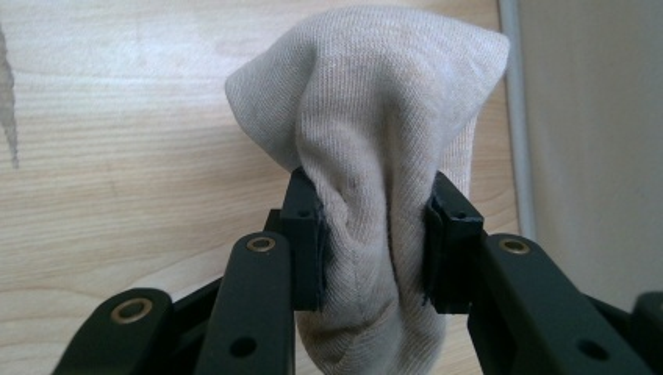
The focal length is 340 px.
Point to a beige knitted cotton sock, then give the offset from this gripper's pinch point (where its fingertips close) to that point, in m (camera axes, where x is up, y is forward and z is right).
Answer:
(376, 141), offset (0.019, -0.024, 0.001)

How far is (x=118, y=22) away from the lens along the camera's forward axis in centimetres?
14.4

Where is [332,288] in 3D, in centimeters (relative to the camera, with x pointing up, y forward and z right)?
(-2.6, 8.8, 0.1)

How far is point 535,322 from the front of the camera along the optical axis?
54 millimetres

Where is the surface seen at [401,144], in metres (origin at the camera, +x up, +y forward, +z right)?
(0.011, 0.086, 0.018)

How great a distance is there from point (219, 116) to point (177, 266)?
2.95 inches

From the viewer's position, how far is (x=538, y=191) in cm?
19.2

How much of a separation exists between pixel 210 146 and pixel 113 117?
0.042 meters

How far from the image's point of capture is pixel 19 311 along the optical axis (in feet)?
0.488

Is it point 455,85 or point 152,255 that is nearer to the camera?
point 455,85

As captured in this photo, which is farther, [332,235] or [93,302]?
[93,302]

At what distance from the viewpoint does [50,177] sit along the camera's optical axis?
14.5 centimetres

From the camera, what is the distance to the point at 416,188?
0.087 m

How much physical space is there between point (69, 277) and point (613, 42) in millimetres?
268

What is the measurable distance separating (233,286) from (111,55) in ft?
0.445

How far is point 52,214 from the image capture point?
14.7 cm

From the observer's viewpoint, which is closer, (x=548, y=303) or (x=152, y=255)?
(x=548, y=303)

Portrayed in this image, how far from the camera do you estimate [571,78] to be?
16.7 cm
